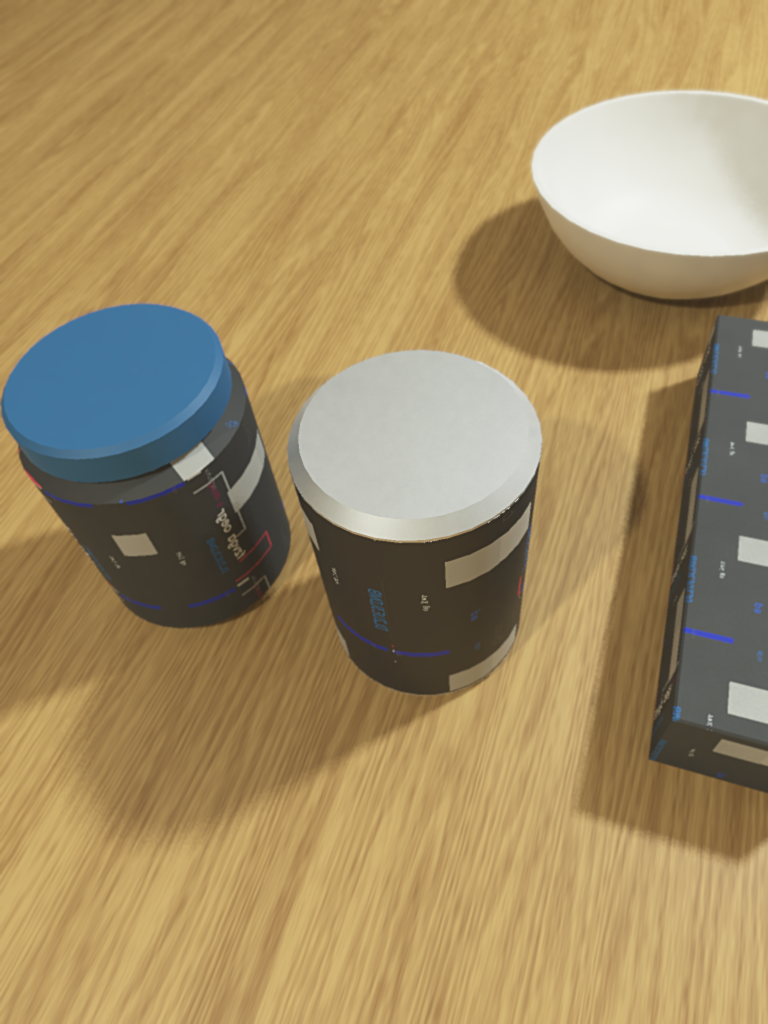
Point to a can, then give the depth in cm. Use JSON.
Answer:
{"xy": [420, 513], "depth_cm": 19.0}

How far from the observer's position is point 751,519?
0.265m

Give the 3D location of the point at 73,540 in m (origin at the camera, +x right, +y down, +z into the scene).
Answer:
(-0.143, 0.013, 0.336)

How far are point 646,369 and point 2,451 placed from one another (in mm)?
332

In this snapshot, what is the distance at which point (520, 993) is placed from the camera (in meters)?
0.217

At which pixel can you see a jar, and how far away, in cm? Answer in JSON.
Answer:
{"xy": [152, 461], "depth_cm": 22.4}

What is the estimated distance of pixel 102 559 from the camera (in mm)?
262

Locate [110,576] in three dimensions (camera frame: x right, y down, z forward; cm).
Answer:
(-10.3, 2.4, 27.4)

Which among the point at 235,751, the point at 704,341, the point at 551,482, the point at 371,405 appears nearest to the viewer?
the point at 371,405

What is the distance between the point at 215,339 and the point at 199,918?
0.190 metres

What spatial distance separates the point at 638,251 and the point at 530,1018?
1.015 feet

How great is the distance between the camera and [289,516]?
1.093ft

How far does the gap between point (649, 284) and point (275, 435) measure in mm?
202

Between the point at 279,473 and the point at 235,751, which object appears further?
the point at 279,473

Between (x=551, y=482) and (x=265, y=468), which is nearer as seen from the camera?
(x=265, y=468)

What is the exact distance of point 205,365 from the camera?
0.235 m

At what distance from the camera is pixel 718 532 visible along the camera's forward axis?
0.263 metres

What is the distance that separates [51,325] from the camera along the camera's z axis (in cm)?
43.6

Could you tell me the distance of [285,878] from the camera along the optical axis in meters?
0.242
